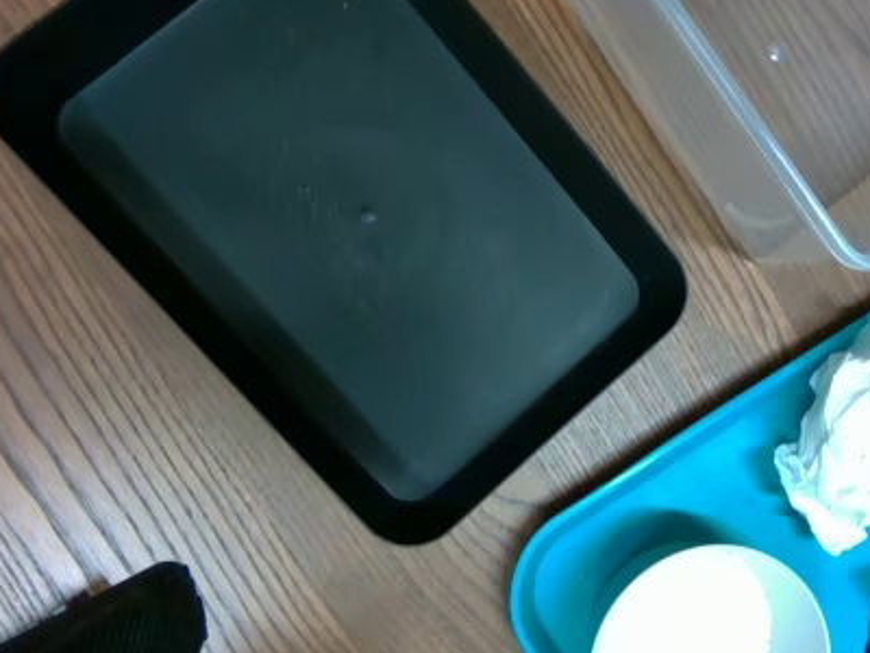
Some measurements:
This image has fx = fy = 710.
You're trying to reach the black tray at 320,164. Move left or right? Left
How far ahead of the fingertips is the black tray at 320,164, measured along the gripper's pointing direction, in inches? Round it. Around 11 inches
